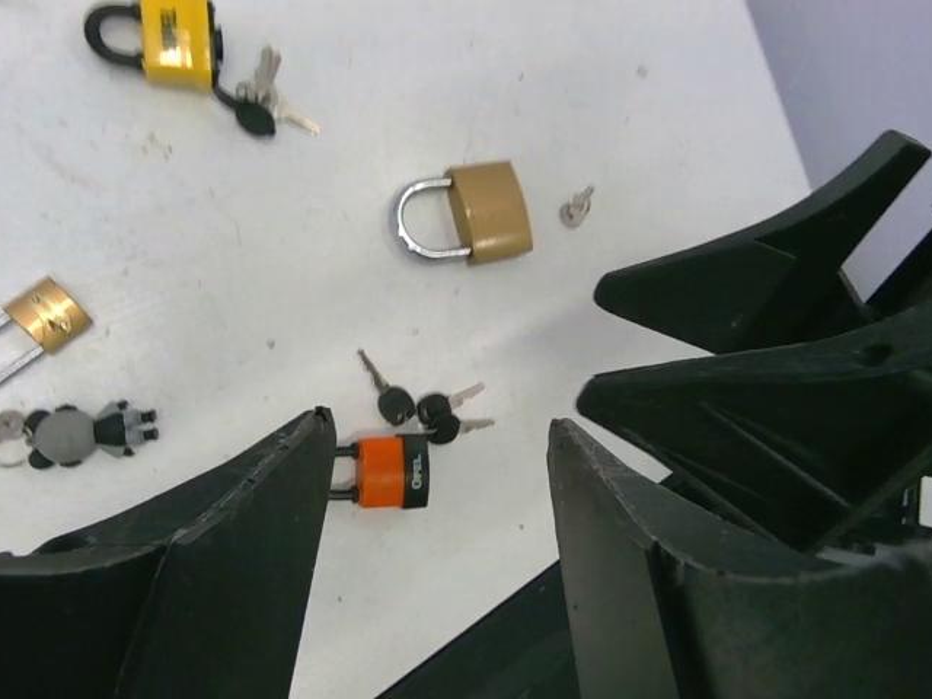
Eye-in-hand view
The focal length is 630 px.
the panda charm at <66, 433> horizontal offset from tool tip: 19 centimeters left
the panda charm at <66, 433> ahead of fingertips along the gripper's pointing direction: 8 centimeters
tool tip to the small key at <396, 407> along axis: 15 centimeters
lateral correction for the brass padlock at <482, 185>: right
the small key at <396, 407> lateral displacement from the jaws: 4 centimeters left
